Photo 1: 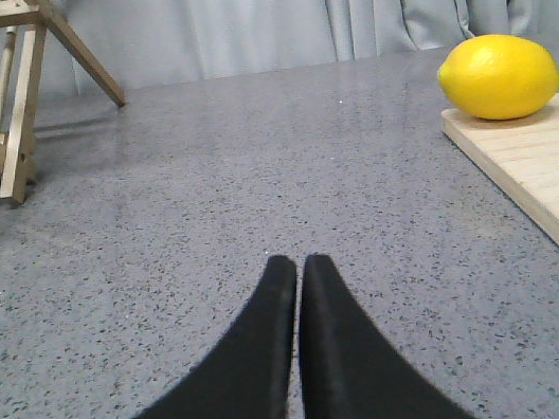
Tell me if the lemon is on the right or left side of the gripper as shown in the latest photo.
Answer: right
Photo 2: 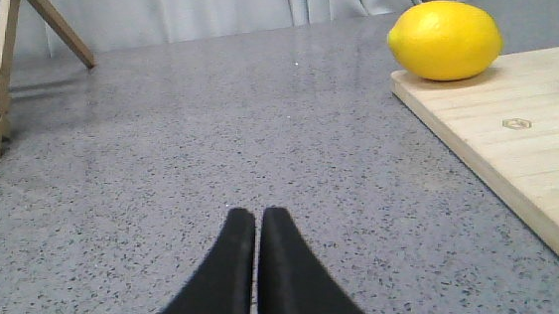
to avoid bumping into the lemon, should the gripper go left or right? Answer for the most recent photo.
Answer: left
